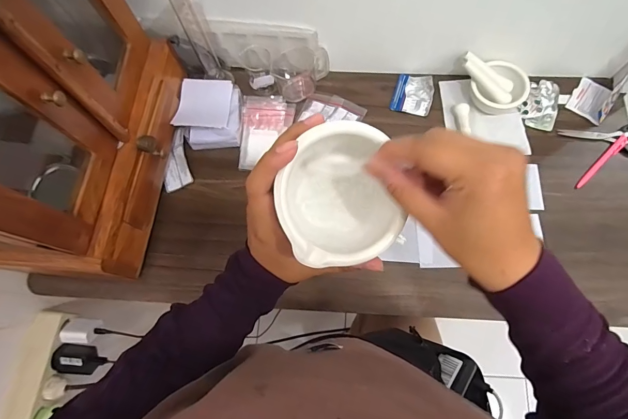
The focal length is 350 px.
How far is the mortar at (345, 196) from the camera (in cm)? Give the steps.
Edge pixels: (340, 120), (340, 267)
True size ~ 11.3 cm
Apparent size = 267 - 120 = 147 px
Distance = focal length * true size / apparent size = 350 * 11.3 / 147 = 26.9 cm
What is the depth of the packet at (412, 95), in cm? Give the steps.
Edge pixels: (392, 95), (434, 94)
True size ~ 7.8 cm
Apparent size = sqrt((434 - 392)**2 + (95 - 94)**2) = 42 px
Distance = focal length * true size / apparent size = 350 * 7.8 / 42 = 65.0 cm
